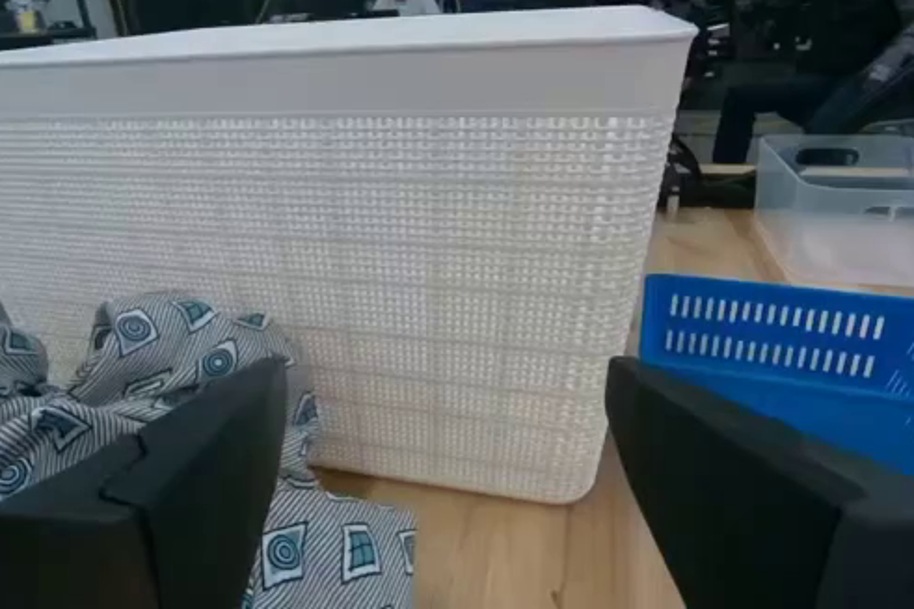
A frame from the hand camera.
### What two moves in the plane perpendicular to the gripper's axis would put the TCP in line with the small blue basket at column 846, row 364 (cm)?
right 26.4 cm and down 11.9 cm

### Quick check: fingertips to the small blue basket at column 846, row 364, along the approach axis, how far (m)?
0.233 m

